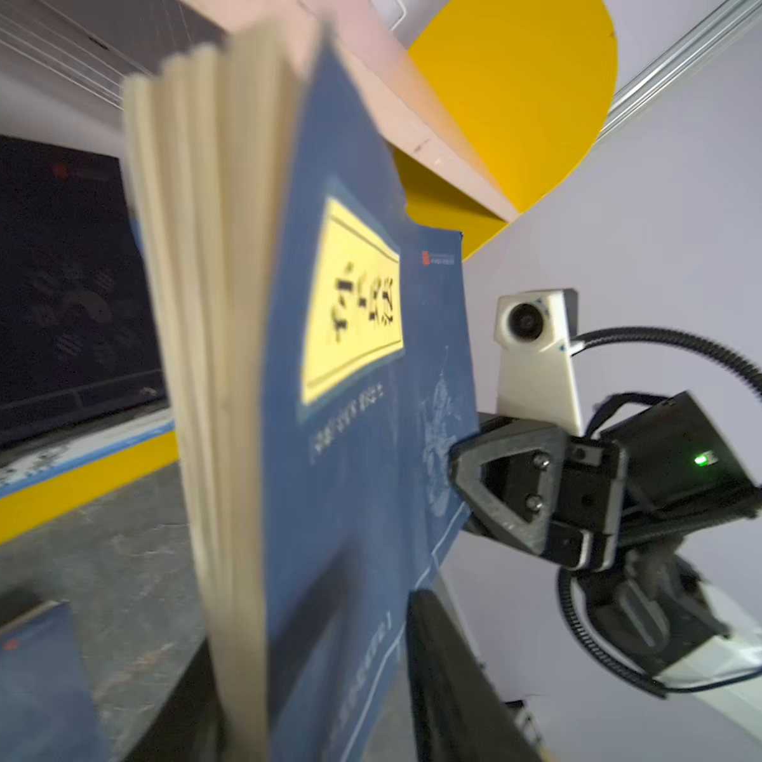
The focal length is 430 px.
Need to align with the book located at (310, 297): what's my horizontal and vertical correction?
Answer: left 0.1 inches and up 2.6 inches
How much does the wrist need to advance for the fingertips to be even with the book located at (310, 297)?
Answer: 0.4 inches
